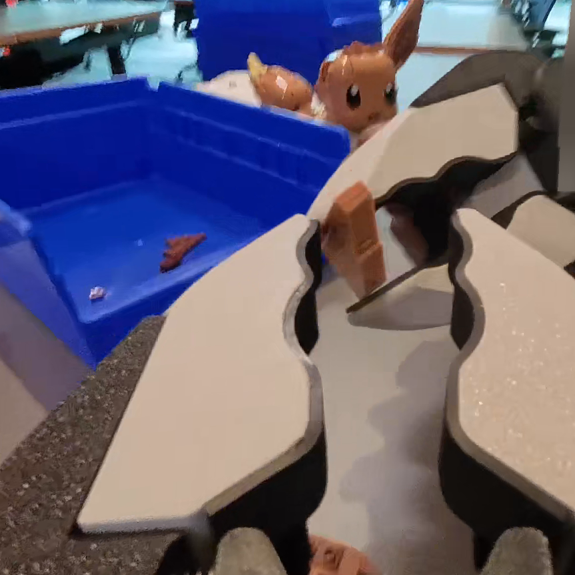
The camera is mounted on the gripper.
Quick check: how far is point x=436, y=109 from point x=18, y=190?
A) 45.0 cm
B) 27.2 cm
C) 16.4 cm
A
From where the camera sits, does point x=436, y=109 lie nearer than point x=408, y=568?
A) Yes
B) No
A
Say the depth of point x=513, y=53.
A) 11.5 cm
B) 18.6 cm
B
